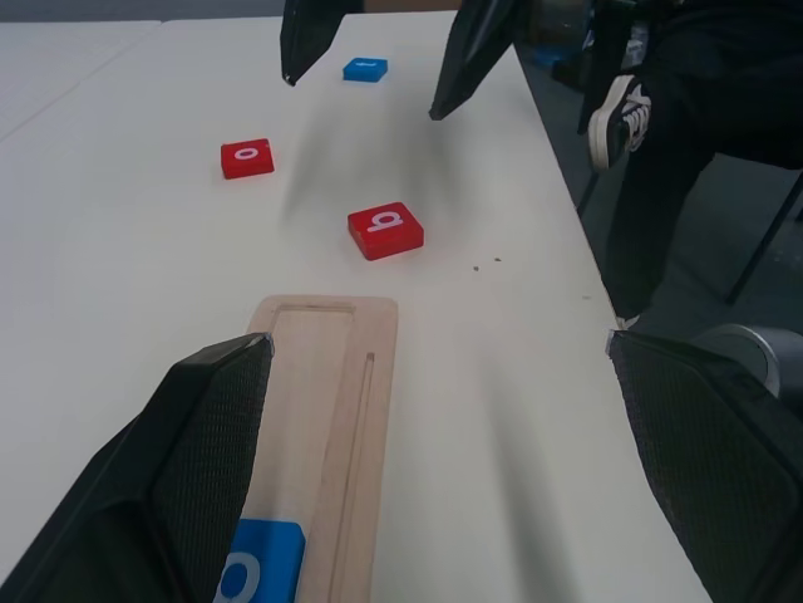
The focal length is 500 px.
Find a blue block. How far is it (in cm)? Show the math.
Pixel: (366, 68)
Endpoints: (343, 70), (387, 70)
Apparent span = 387 - 343 = 44 px
Actual span ~ 3.7 cm
Depth = focal length * actual span / apparent span = 500 * 3.7 / 44 = 42.0 cm
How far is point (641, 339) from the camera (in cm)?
9.2
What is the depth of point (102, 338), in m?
0.201
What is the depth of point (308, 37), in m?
0.210
